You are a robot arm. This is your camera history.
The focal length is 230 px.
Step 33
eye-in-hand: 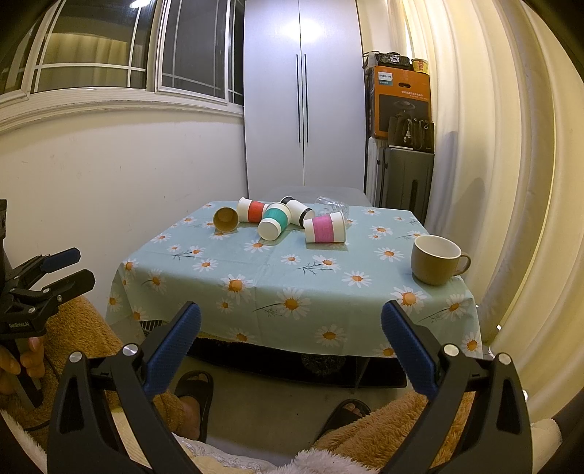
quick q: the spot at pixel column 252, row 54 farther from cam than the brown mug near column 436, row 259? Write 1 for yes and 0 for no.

1

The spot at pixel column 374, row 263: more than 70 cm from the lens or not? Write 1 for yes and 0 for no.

0

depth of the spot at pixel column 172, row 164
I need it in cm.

99.9

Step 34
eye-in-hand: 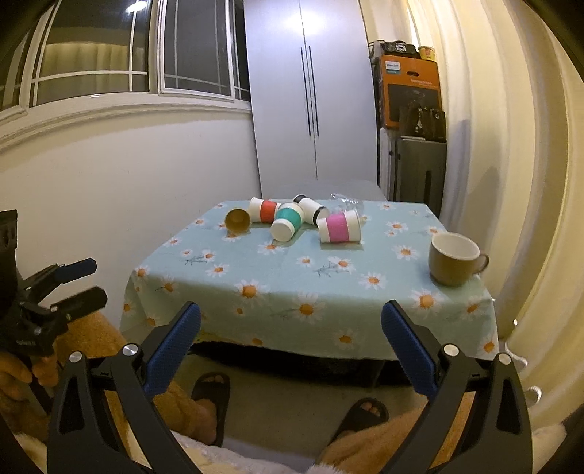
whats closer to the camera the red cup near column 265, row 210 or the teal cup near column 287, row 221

teal cup

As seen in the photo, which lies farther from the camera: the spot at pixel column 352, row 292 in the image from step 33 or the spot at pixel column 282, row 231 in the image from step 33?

spot at pixel column 282, row 231 in the image from step 33

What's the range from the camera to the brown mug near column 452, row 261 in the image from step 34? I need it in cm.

29.4

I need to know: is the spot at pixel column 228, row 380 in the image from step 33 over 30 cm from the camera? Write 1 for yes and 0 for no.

1

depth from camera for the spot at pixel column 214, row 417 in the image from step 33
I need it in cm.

46.7

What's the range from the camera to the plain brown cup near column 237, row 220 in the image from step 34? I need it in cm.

59.5

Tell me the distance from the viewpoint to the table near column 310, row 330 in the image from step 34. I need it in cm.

37.6

